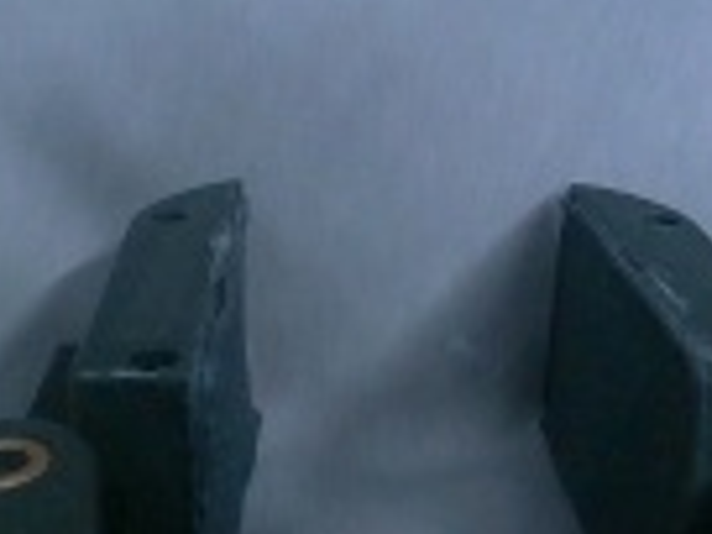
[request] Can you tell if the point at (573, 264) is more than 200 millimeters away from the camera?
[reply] nope
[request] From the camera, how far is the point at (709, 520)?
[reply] 76 millimeters
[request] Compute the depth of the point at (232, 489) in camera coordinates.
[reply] 90 millimeters
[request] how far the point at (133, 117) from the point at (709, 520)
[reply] 68 millimeters
